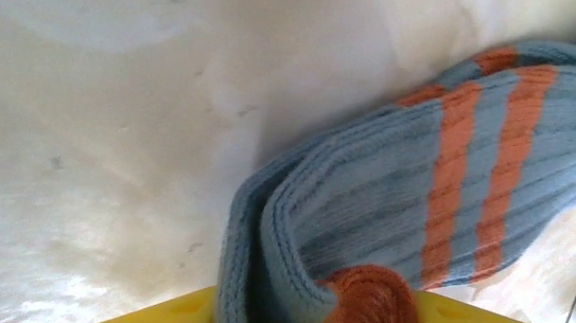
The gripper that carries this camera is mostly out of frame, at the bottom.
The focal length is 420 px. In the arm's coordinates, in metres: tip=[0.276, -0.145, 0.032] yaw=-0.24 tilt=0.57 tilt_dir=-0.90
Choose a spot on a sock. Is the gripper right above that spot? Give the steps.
Sock: at (428, 194)
Spot straight below the gripper: (303, 275)
Offset right in the picture: about 0.036 m
Offset up in the picture: about 0.010 m
Picture right, in the arm's axes = (cos(yaw), sin(yaw)) = (cos(-0.24), sin(-0.24)) = (0.971, -0.238)
Picture up, in the arm's axes = (-sin(yaw), cos(yaw)) = (0.238, 0.971)
Move = offset right * picture right + offset up * picture up = 0.036 * (0.971, -0.238) + 0.010 * (0.238, 0.971) = (0.037, 0.001) m
Goal = tip + move = (0.276, -0.145) + (0.037, 0.001) = (0.313, -0.144) m
Length of the move = sqrt(0.037^2 + 0.001^2) = 0.037 m
Lined up (within 0.02 m)? 0.037 >= 0.02, so no
